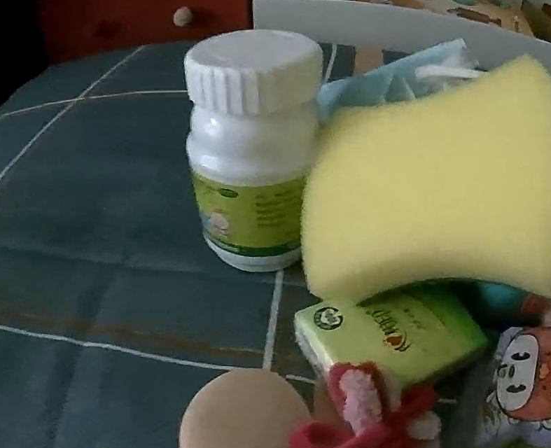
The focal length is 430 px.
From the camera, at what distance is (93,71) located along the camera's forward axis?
0.395 meters

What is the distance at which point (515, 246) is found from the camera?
0.320 feet

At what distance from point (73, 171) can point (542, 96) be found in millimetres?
261

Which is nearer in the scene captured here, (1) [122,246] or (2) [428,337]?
(2) [428,337]

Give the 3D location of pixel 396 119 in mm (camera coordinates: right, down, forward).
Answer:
(40, -37, 142)

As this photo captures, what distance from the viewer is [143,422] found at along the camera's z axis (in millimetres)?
150

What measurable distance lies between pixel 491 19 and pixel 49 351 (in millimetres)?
585

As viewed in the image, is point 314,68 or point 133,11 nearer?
point 314,68

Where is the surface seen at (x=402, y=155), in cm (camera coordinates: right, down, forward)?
(4.0, -2.3, 13.4)

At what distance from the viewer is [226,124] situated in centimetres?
15.5

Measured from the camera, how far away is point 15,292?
196 mm

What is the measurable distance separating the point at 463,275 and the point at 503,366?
5.1 centimetres

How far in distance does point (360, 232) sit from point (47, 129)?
287 millimetres

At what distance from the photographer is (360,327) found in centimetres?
15.4

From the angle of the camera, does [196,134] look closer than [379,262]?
No

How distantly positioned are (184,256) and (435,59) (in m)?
0.148

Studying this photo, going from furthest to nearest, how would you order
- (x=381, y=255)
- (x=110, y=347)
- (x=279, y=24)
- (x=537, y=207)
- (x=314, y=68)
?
1. (x=279, y=24)
2. (x=110, y=347)
3. (x=314, y=68)
4. (x=381, y=255)
5. (x=537, y=207)

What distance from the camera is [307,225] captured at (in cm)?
15.5

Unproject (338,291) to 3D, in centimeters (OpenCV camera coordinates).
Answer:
(2.2, 2.3, 14.7)

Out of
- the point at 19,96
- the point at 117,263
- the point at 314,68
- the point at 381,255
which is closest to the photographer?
the point at 381,255

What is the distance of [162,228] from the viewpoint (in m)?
0.224

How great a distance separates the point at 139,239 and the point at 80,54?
1.390 feet

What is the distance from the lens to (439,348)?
147 millimetres
